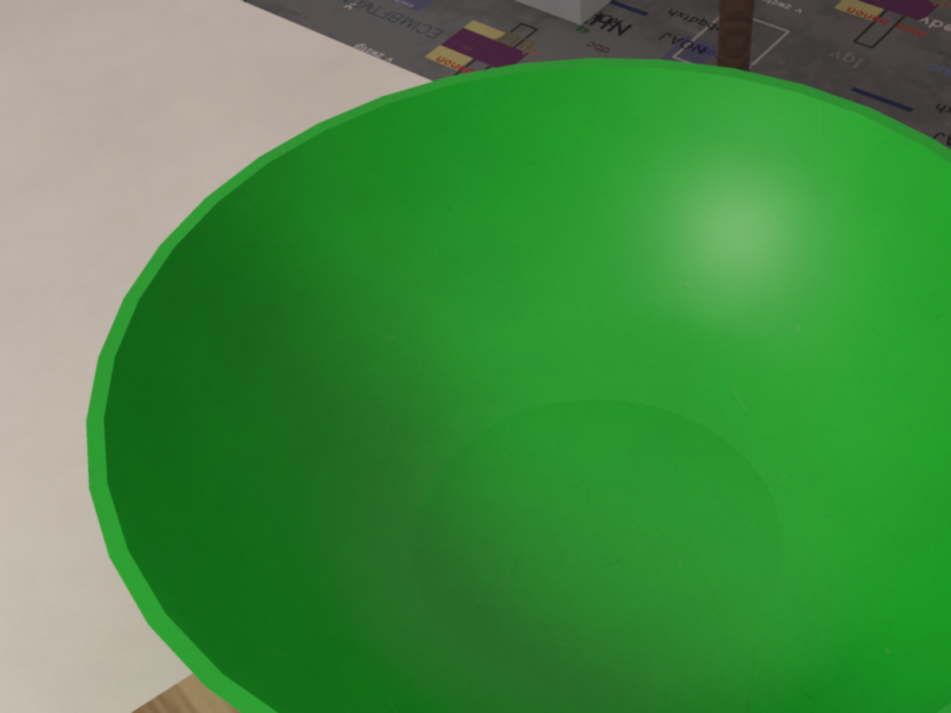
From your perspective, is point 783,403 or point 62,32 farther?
point 62,32

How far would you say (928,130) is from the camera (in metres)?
1.482

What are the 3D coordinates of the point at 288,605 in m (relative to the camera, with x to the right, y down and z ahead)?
(-0.034, 0.045, 0.267)

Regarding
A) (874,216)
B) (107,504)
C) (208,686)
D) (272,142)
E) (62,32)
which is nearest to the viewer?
(208,686)

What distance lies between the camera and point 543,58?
161.3cm

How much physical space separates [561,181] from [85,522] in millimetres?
124

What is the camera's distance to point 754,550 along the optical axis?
285 mm

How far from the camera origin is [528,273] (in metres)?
0.323

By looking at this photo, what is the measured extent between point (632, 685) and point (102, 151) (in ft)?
0.706

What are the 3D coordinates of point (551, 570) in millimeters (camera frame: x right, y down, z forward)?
(15, 41, 285)

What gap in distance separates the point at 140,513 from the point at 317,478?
0.053m

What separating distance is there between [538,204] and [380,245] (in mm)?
36

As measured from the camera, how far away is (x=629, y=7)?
167.1 cm

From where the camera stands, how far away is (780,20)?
1.633 m

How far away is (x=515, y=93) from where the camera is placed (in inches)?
12.37

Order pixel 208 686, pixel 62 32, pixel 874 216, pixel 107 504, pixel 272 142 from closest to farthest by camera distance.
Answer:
pixel 208 686, pixel 107 504, pixel 874 216, pixel 272 142, pixel 62 32

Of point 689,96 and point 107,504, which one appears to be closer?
point 107,504

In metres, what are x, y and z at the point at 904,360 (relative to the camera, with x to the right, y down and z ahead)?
(0.084, 0.001, 0.291)

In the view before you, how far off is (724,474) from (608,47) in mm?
1373

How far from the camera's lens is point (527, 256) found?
0.323m

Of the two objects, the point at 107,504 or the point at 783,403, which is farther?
the point at 783,403

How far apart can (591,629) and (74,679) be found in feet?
0.322

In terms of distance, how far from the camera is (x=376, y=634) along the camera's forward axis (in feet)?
0.901
